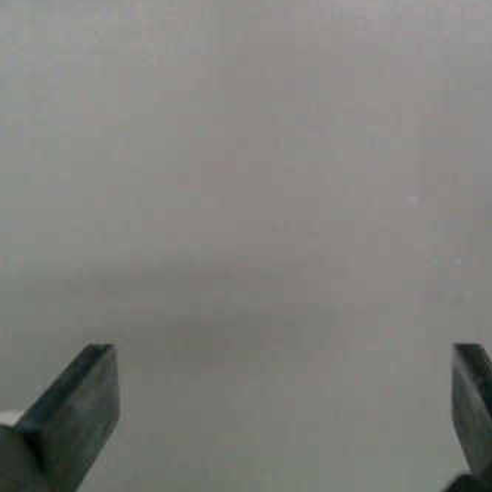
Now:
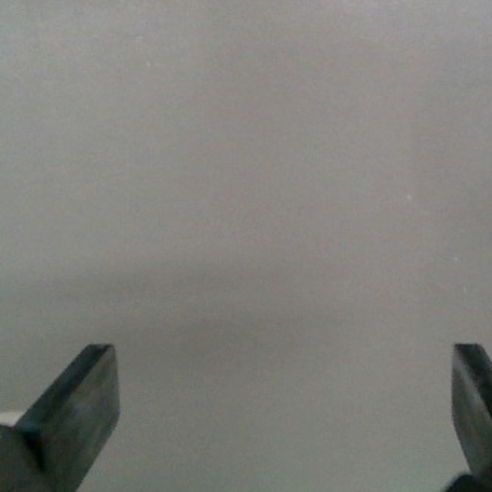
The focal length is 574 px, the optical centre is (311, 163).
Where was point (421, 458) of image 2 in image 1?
[422, 460]
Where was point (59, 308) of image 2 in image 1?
[61, 305]
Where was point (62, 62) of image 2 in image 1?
[68, 59]
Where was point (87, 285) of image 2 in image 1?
[90, 283]
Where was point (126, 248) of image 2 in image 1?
[129, 246]
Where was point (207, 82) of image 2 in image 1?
[213, 80]
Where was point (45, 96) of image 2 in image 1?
[50, 93]
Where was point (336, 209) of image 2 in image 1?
[340, 209]
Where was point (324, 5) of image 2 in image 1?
[331, 5]
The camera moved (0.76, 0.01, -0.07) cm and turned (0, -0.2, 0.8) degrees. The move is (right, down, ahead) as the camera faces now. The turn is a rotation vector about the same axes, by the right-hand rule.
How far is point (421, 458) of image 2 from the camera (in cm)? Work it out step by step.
In image 1: (422, 460)
Lens distortion: small
Without the rotation = (422, 460) rotated by (0, 0.2, -0.8) degrees = (428, 459)
Parallax in x = 428 − 421 = 7 px, too small to triangulate
Estimated depth ≈ 66.0 cm
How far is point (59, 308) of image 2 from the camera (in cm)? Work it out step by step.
In image 1: (61, 305)
Lens distortion: small
Without the rotation = (61, 305) rotated by (0, 0.2, -0.8) degrees = (65, 308)
Parallax in x = 65 − 59 = 6 px, too small to triangulate
Estimated depth ≈ 63.7 cm
